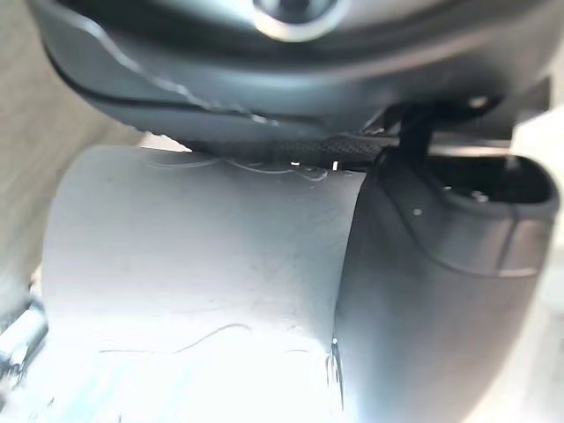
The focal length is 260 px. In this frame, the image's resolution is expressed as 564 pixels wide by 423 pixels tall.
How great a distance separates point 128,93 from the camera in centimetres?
4.7

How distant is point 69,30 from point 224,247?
0.157 ft

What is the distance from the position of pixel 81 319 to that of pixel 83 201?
3.1 centimetres

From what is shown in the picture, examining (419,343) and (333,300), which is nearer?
(419,343)

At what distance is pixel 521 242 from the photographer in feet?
0.134

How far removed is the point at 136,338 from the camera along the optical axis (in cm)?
7.4

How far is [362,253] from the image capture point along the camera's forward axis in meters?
0.061

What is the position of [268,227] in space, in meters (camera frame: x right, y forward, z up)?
(-0.007, 0.073, 0.000)

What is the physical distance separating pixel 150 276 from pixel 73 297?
2.1cm

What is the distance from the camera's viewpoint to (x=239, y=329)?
7.2 centimetres

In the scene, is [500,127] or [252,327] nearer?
[500,127]

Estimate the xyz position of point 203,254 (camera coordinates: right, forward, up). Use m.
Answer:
(-0.023, 0.068, -0.007)

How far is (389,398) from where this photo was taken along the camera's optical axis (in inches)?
2.38

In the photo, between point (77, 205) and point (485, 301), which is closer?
point (485, 301)

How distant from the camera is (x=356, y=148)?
0.240 feet

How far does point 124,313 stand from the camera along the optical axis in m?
0.072

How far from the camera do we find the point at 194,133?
0.058 metres

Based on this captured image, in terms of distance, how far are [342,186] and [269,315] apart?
1.80 inches

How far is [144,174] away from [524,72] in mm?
81

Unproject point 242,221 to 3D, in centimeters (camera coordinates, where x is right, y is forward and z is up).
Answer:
(-1.4, 7.2, 0.1)

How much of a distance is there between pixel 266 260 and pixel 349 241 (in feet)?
0.073
